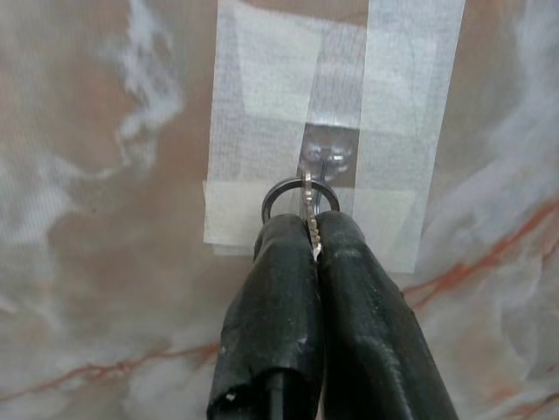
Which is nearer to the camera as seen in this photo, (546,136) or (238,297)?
(238,297)

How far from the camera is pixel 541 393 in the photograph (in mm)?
230

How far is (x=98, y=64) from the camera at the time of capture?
0.113 metres

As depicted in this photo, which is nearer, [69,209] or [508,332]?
[69,209]

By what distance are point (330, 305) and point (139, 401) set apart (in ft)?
0.549

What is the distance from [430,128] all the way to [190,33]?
0.302 ft

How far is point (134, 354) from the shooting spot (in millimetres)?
171

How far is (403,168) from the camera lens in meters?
0.142

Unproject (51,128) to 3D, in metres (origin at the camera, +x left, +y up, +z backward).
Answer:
(0.076, 0.026, -0.119)

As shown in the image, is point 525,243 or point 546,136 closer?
point 546,136

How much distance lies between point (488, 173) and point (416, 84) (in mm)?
55

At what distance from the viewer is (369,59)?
0.120m

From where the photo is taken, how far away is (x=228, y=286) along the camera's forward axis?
0.159 meters

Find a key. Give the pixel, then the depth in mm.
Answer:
(310, 220), 108 mm

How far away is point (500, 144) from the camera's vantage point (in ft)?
0.466

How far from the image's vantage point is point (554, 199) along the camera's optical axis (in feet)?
0.530

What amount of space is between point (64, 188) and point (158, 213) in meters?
0.034

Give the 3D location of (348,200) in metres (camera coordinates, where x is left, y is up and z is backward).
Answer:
(-0.029, 0.002, -0.146)
